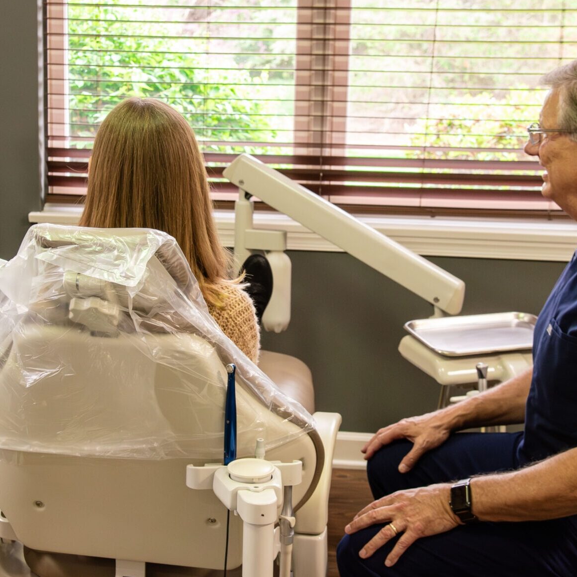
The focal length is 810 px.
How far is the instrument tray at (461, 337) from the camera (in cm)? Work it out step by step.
Endpoints: (403, 327), (536, 316)
Physical span ≈ 32.2 cm
Span in pixels = √((536 - 403)² + (327 - 316)²) = 133 px
Distance = focal length × physical span / span in pixels = 810 × 32.2 / 133 = 196.1 cm
